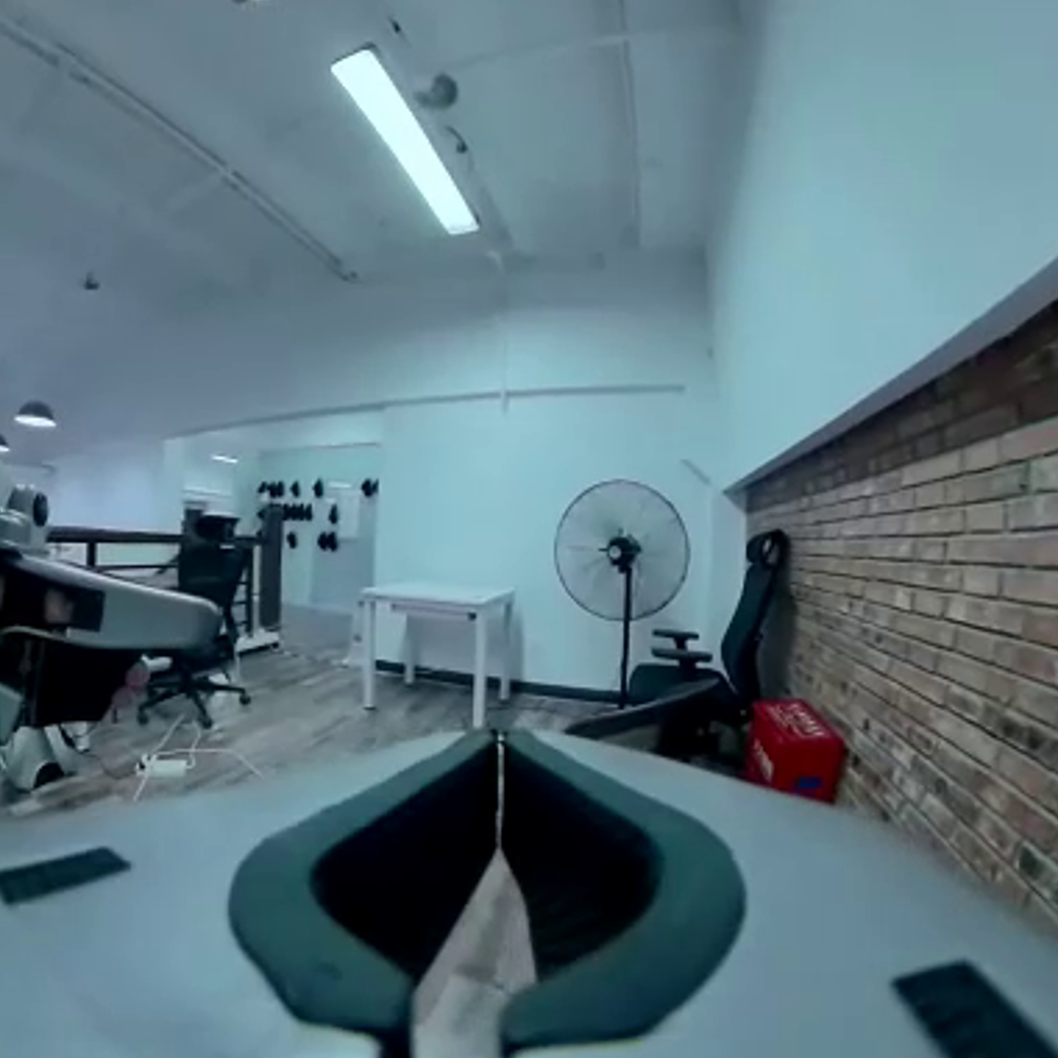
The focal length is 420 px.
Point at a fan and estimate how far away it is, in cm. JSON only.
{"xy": [625, 541], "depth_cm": 233.5}
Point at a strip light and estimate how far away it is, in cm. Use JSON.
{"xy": [413, 148], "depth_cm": 153.5}
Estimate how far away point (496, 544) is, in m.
2.855
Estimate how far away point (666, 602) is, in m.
2.298
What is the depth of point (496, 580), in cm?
284.3
